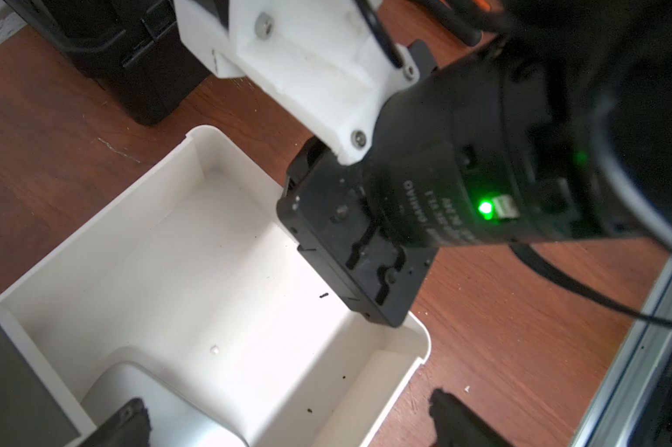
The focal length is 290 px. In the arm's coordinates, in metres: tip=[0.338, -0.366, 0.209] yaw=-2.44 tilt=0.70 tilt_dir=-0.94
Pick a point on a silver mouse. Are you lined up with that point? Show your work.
Silver mouse: at (189, 440)
Going straight down, the gripper lands at: (282, 344)
Error right in the image ≈ -0.077 m
Error up in the image ≈ -0.068 m
Image right, in the arm's axes = (cos(yaw), sin(yaw)) = (cos(-2.44), sin(-2.44)) = (-0.764, -0.645)
Image up, in the arm's axes = (-sin(yaw), cos(yaw)) = (0.645, -0.764)
Move = error right × image right + error up × image up = -0.077 × (-0.764, -0.645) + (-0.068) × (0.645, -0.764) = (0.015, 0.102) m
Goal = tip + move = (0.338, -0.366) + (0.015, 0.102) = (0.353, -0.264) m
Distance to move = √(0.015² + 0.102²) = 0.103 m
Lined up (within 0.02 m)? 0.103 ≥ 0.02, so no
